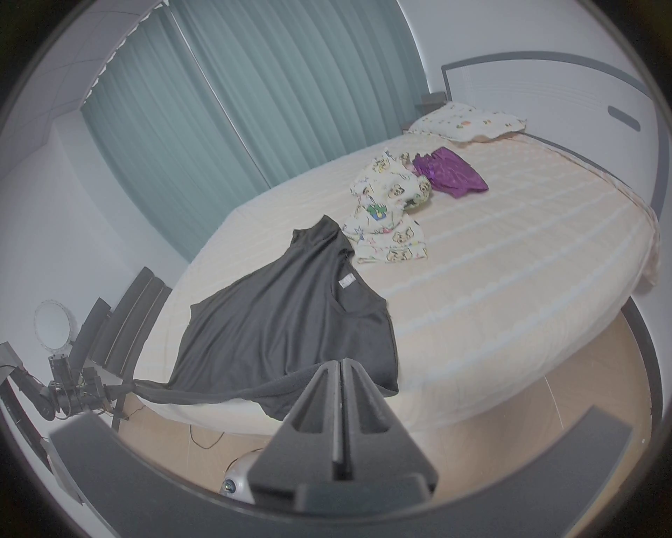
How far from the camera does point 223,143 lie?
1.295 meters

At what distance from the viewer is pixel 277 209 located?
0.870m

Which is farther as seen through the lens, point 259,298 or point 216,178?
point 216,178

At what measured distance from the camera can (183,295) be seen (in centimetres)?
67.1

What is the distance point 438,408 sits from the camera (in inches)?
6.67

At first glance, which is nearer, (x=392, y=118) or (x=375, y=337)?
(x=375, y=337)

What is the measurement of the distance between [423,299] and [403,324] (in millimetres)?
52

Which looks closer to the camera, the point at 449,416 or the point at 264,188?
the point at 449,416

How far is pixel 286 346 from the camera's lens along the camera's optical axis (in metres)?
0.293

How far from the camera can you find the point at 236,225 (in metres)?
1.022

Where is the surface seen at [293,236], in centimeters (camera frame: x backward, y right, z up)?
(-54.4, -13.0, 10.2)

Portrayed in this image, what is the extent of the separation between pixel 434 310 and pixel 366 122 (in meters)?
1.701

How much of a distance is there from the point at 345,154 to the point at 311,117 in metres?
0.443

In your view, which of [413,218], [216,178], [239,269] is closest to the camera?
[413,218]

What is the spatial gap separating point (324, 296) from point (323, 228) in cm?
20.6

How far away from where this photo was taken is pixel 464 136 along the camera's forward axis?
594 mm

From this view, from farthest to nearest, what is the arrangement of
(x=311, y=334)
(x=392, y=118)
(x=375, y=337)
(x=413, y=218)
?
1. (x=392, y=118)
2. (x=413, y=218)
3. (x=311, y=334)
4. (x=375, y=337)

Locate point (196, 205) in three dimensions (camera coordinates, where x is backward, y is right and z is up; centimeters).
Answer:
(-167.1, -156.9, 72.6)

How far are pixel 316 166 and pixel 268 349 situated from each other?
5.432ft

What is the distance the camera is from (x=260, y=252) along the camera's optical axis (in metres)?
0.600

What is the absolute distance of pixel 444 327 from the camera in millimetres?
230

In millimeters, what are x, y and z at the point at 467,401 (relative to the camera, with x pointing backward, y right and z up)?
(-161, 161, -162)

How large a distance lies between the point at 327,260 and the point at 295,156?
1.479 meters
